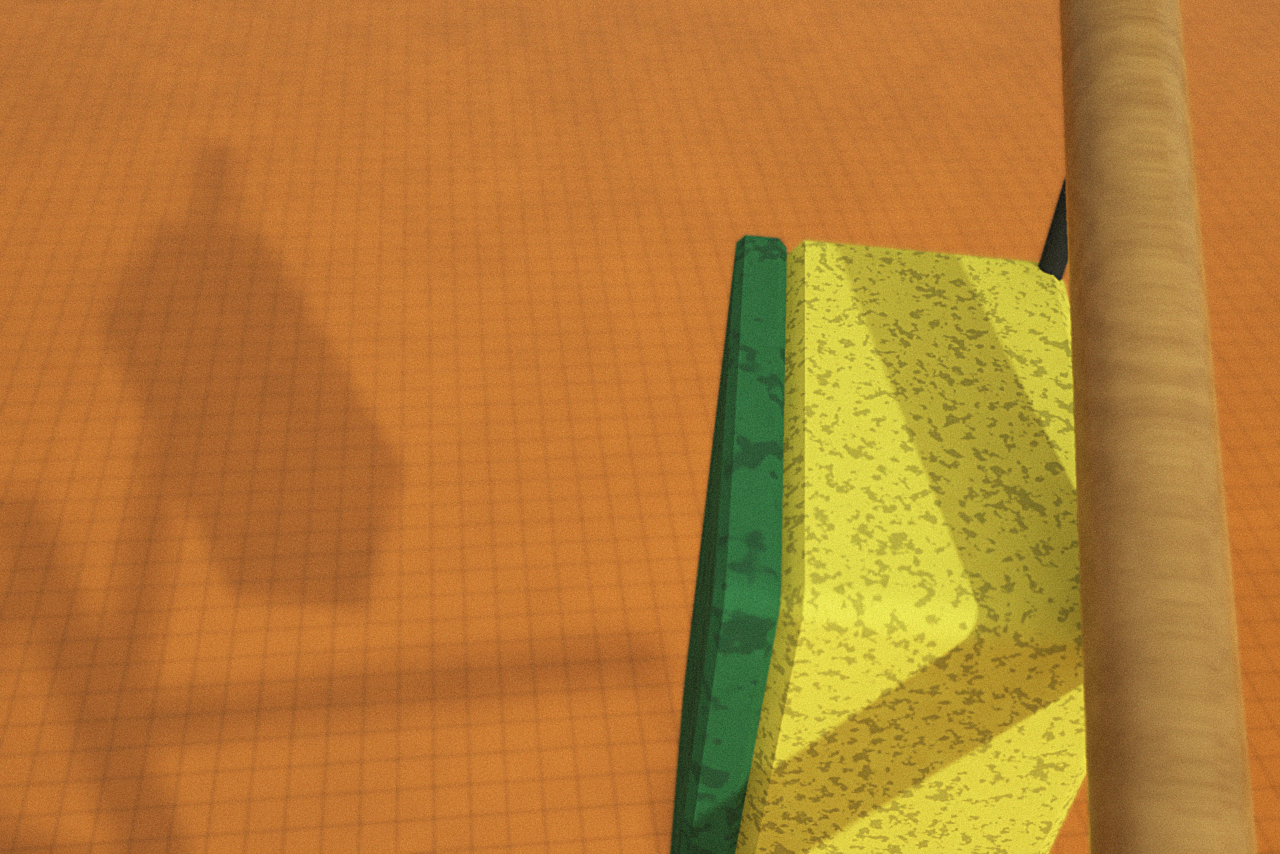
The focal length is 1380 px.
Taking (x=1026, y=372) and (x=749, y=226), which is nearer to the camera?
(x=1026, y=372)

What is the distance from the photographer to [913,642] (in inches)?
4.83

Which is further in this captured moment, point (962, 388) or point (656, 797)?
point (656, 797)

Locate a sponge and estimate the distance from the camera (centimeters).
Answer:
(885, 562), 12.5 centimeters

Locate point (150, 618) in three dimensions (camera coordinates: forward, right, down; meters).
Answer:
(0.431, -0.152, 0.060)

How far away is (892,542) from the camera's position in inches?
5.00

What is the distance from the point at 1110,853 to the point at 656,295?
1.556 feet

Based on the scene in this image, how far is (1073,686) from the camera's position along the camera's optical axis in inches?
4.91

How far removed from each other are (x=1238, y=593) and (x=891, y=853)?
36.1cm

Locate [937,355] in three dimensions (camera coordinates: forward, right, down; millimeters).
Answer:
(148, 32, -8)

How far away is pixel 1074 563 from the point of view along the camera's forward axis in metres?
0.126

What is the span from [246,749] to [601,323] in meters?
0.227

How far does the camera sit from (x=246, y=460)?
0.484 metres

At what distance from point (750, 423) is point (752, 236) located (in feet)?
0.109

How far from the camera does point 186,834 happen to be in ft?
1.235

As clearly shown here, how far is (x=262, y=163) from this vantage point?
2.053 ft

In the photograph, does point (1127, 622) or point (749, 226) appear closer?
point (1127, 622)

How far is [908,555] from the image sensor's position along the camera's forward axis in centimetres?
12.6
